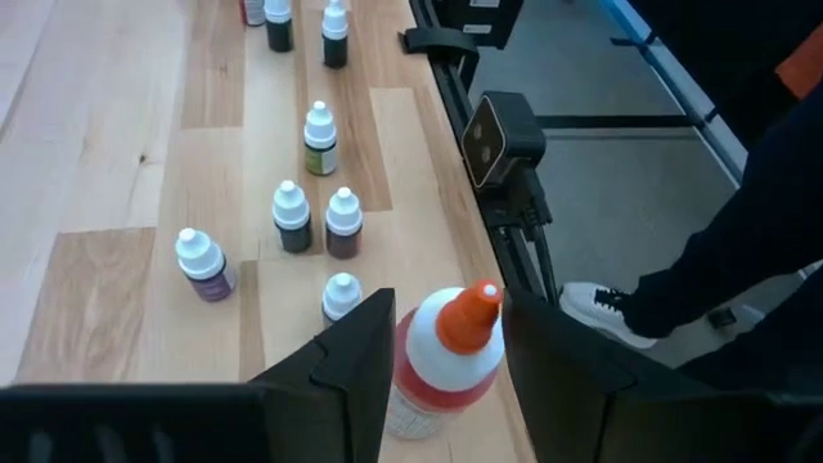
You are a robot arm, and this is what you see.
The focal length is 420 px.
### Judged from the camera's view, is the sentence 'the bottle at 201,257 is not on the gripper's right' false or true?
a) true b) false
a) true

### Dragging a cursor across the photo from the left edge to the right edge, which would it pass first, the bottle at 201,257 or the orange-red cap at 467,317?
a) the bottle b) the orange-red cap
a) the bottle

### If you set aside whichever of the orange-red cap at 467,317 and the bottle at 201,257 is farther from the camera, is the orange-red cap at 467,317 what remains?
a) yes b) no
a) yes

